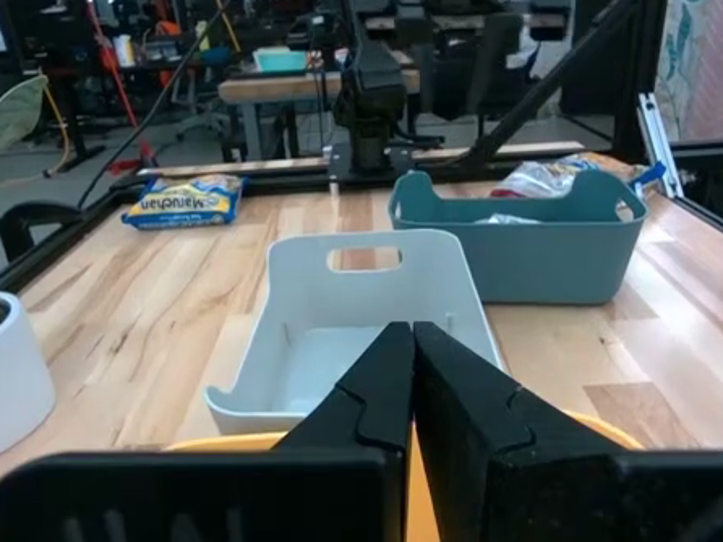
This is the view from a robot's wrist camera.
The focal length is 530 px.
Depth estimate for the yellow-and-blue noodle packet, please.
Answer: 25.7 inches
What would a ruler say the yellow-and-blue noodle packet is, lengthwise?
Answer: 5.2 inches
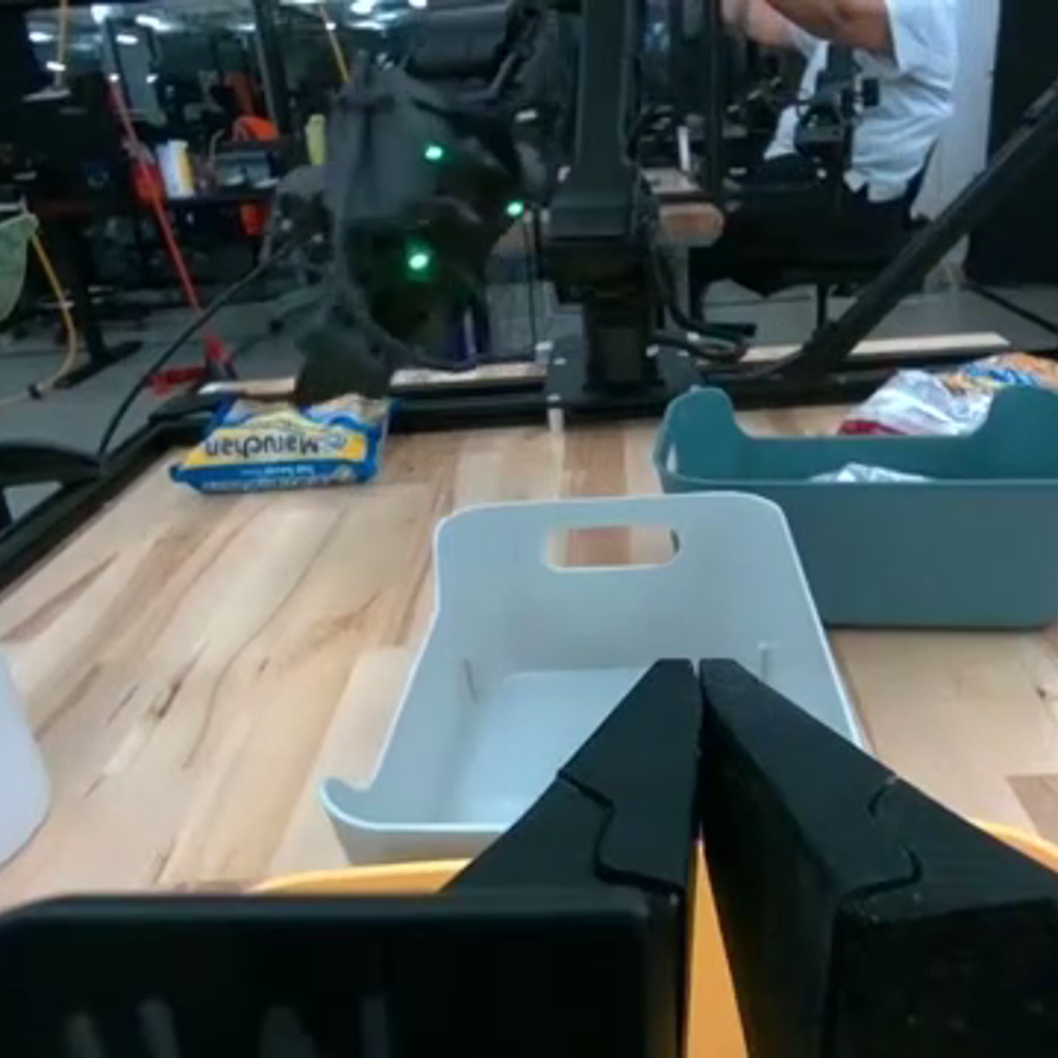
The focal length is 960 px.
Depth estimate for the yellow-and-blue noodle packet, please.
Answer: 25.7 inches
